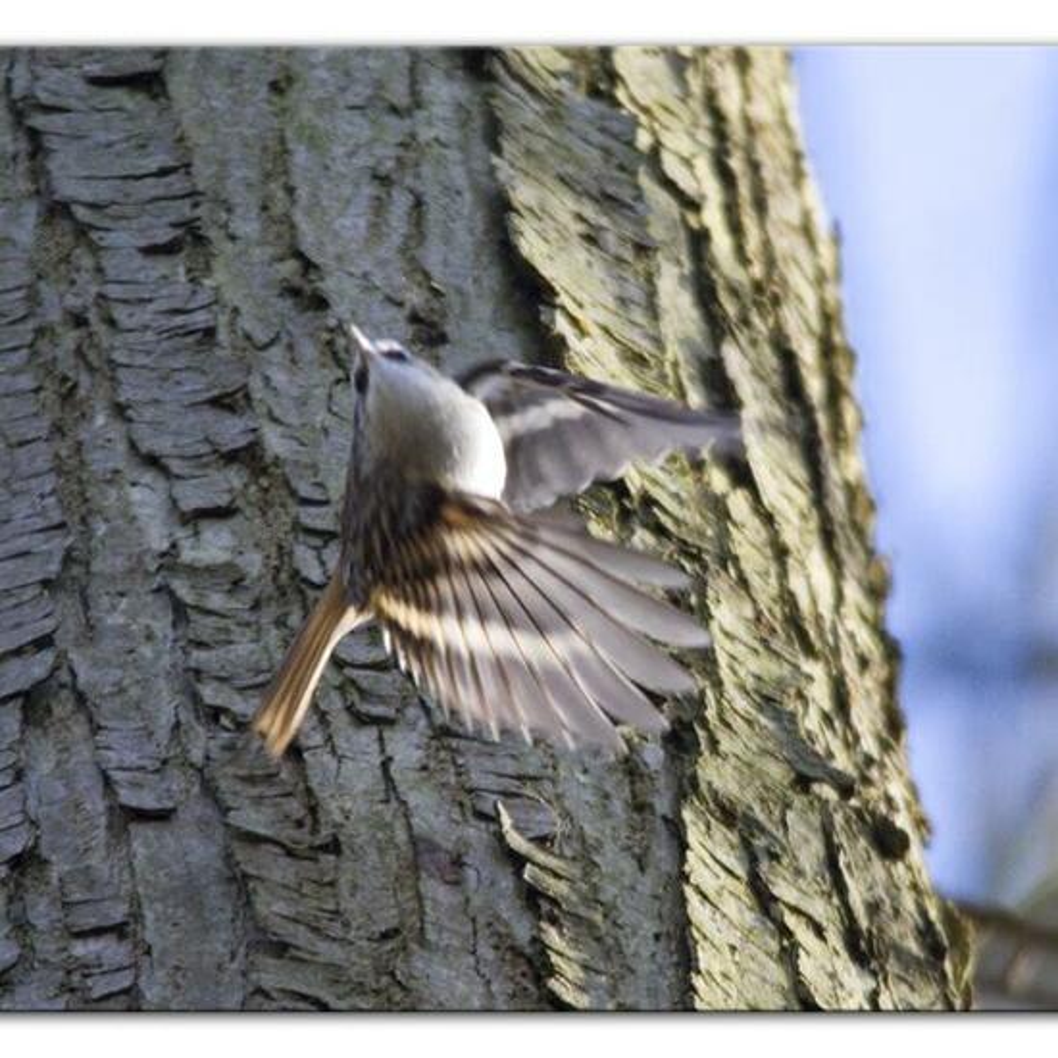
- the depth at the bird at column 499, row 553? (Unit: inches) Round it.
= 27
